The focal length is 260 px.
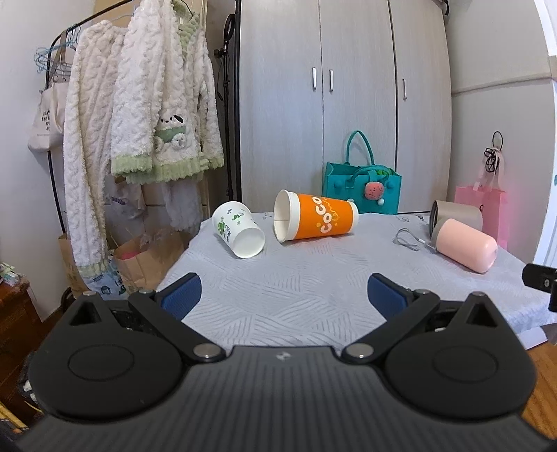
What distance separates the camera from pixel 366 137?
100.7 centimetres

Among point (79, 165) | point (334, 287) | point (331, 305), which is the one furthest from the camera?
point (79, 165)

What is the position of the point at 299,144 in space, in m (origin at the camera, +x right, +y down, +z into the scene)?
(0.071, -0.291, 1.054)

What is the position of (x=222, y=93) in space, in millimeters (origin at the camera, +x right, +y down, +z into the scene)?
(-313, -634, 1225)

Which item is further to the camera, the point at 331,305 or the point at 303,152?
the point at 303,152

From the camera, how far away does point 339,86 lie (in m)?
0.991

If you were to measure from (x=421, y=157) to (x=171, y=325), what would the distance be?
1302mm

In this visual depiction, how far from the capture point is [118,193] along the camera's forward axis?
108.1 centimetres

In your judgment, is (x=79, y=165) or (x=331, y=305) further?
(x=79, y=165)

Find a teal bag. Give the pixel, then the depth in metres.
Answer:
(362, 187), 0.918 metres

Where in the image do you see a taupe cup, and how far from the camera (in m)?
[456,214], 0.406 m

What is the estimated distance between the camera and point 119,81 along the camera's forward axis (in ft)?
1.741

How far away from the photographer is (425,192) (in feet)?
3.849

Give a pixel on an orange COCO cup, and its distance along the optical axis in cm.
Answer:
(315, 216), 41.7 cm

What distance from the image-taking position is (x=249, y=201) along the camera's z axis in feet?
3.625

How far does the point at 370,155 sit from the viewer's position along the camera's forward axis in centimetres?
104.8

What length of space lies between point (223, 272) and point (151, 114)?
0.515 meters

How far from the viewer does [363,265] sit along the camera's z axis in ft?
1.190

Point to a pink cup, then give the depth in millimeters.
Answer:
[465, 249], 329 millimeters

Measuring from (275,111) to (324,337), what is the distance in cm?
95.6

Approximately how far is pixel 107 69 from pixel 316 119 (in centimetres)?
85.2

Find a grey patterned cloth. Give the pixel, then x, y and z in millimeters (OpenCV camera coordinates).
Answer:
[285,278], at (5, 83, 332)
